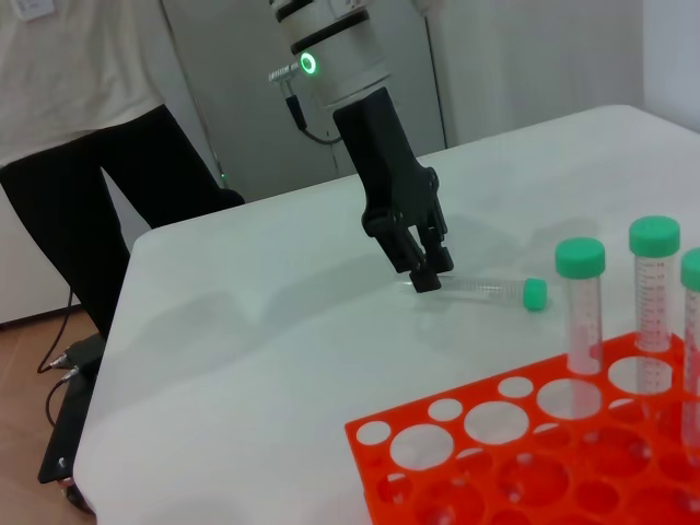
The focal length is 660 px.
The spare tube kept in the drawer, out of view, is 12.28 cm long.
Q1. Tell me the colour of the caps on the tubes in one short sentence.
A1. The caps on the tubes are green.

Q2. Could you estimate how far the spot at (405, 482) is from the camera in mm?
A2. Somewhere near 305 mm.

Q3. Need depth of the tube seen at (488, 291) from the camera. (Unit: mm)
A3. Depth: 531 mm.

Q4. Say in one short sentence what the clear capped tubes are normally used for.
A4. They are normally used for holding liquid samples in a laboratory.

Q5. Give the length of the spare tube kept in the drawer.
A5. 12.28 cm

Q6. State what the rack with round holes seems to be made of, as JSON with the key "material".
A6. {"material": "plastic"}

